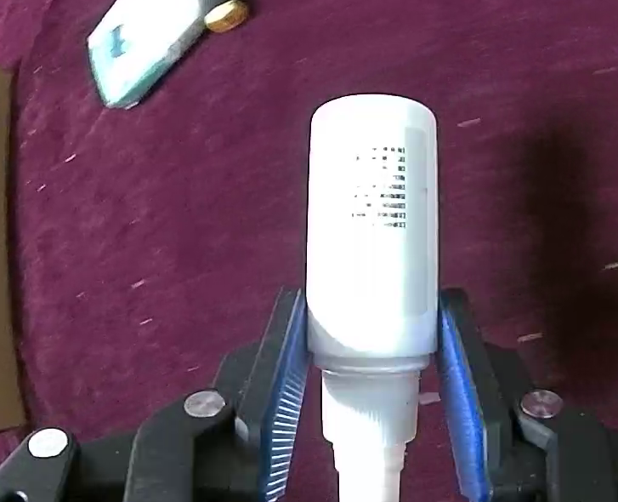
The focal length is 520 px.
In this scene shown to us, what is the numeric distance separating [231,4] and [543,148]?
0.485 feet

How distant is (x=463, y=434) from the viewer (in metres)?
0.083

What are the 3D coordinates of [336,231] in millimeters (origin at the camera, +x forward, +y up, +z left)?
(109, 4, -6)

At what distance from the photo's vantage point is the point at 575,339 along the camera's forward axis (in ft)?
0.471

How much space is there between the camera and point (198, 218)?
9.34 inches

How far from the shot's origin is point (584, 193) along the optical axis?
142mm

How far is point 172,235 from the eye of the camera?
0.813 ft

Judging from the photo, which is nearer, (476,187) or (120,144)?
(476,187)

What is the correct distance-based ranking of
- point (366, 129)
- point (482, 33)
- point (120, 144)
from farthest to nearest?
point (120, 144), point (482, 33), point (366, 129)

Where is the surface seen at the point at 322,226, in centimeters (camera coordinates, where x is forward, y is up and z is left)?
(11.1, 0.5, -0.3)

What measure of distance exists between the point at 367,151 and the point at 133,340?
8.02 inches

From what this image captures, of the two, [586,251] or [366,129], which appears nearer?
[366,129]

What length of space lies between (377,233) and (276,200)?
11.0 centimetres

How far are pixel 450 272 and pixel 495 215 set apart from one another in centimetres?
2.4

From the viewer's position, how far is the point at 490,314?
16.0 centimetres

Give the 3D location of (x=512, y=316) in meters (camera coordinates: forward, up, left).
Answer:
(0.155, -0.022, -0.063)

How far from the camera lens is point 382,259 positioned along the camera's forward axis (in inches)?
4.13

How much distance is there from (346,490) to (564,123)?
0.122 meters

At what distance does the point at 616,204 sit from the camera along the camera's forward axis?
0.136m

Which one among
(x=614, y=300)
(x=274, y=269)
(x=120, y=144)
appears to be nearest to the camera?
(x=614, y=300)

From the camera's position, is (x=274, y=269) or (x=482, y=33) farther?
(x=274, y=269)

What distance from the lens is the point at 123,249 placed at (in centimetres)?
27.2

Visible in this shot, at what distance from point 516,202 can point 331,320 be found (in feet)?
0.266
